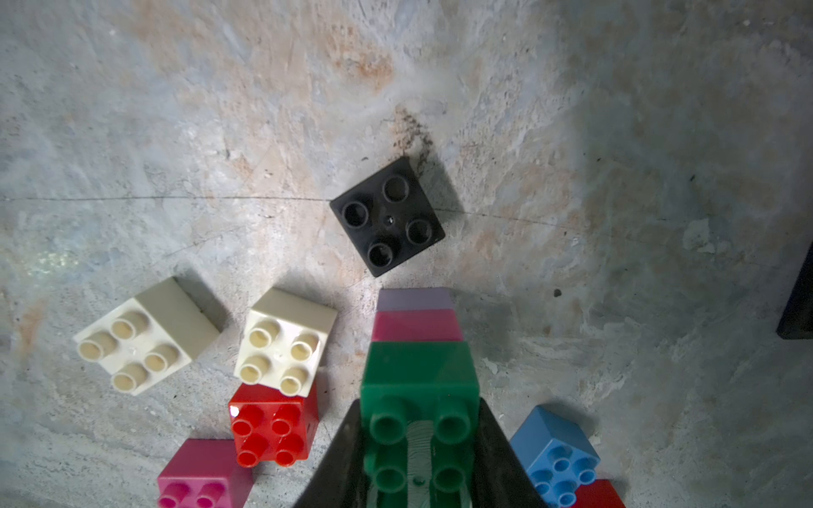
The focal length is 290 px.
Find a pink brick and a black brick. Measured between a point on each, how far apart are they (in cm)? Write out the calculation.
Pink brick: pixel (417, 326), depth ≈ 10.1 cm
Black brick: pixel (386, 215), depth ≈ 10.1 cm
Gap in the image plane ≈ 3.8 cm
Depth gap = 10.1 - 10.1 = 0.0 cm
Total distance = √(gap in the image plane² + depth gap²) = √(3.8² + 0.0²) = 3.8 cm
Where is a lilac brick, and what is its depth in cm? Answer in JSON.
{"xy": [415, 299], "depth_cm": 12.0}
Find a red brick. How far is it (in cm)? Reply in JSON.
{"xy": [272, 431], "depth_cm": 12.1}
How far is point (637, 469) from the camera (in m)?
0.177
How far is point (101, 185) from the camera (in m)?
0.110
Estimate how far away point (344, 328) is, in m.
0.136
